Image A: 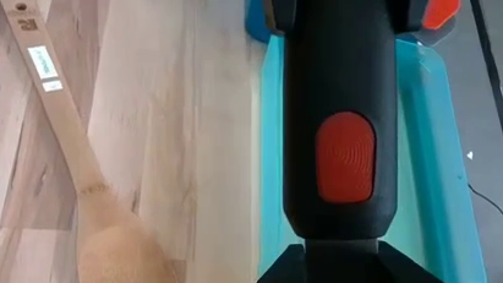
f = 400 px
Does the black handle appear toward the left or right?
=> Right
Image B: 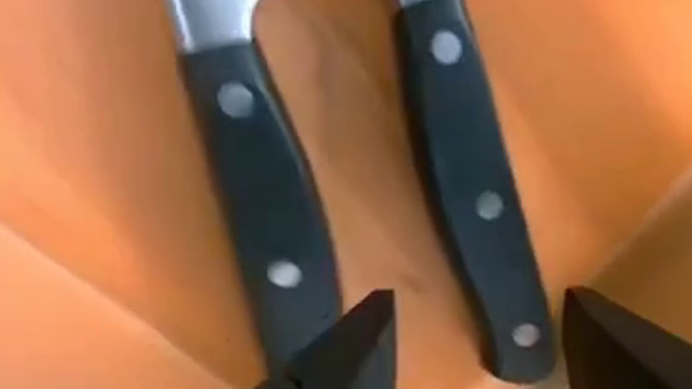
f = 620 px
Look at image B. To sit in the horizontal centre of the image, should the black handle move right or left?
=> Left
